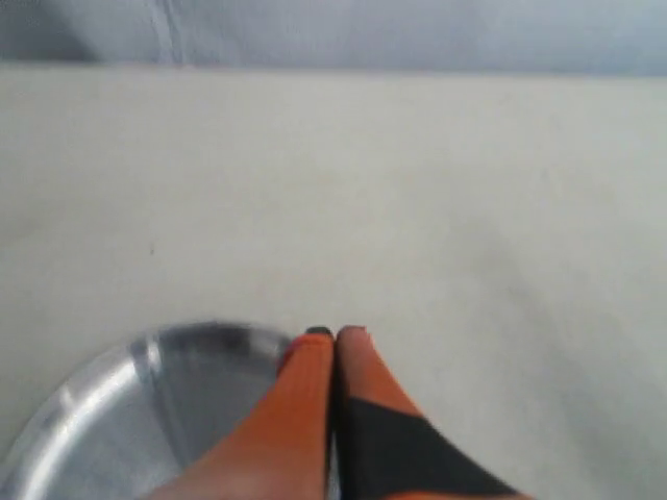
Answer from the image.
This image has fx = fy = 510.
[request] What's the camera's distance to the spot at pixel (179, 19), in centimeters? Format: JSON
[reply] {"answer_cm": 67.2}
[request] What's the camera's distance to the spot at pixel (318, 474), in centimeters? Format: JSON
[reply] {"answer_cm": 6.3}
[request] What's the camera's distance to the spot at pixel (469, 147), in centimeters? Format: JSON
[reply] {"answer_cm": 62.5}
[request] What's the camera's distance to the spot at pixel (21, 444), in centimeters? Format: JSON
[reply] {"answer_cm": 30.9}
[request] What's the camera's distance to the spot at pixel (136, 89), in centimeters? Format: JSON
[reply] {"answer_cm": 54.3}
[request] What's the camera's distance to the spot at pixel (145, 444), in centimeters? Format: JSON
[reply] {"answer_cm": 33.7}
